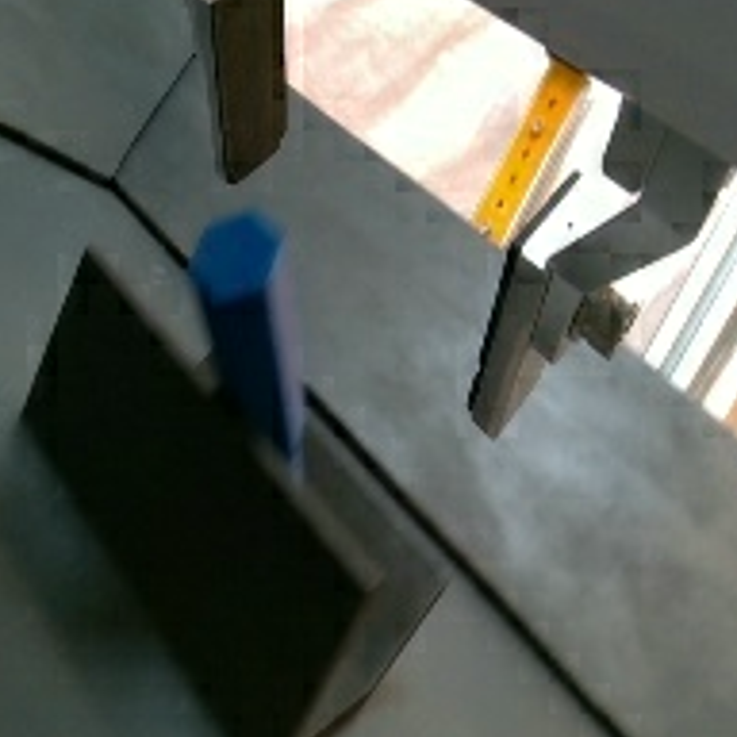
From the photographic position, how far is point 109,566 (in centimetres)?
16.2

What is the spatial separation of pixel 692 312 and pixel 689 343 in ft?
0.07

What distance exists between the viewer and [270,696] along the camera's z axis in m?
0.14

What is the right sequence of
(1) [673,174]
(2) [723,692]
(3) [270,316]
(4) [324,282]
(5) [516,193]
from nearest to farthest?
(1) [673,174] < (3) [270,316] < (2) [723,692] < (4) [324,282] < (5) [516,193]

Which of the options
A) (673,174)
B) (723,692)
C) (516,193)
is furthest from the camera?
(516,193)

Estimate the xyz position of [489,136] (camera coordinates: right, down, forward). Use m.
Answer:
(0.115, -0.167, 0.588)

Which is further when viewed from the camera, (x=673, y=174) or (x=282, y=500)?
(x=282, y=500)

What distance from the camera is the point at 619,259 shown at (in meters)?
0.10

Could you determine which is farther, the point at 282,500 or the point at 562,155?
the point at 562,155

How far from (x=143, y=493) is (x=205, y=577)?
27mm

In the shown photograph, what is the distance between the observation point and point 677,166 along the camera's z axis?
9.1 cm

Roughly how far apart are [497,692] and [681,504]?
19.2 cm

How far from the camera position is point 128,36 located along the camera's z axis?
523 mm

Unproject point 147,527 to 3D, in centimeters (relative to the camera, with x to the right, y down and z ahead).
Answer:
(-6.1, 3.3, 16.1)

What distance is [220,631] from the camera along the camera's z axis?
0.15 metres

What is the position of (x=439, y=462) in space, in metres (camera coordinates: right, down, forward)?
(0.045, 0.046, 0.392)

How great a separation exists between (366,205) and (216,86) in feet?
1.22

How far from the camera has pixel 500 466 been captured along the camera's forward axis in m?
0.39

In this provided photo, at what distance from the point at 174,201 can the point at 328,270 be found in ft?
0.47

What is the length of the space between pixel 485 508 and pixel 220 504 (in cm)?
25.5

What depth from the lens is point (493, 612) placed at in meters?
0.35

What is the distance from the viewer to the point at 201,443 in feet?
0.51

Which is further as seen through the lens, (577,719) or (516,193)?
(516,193)
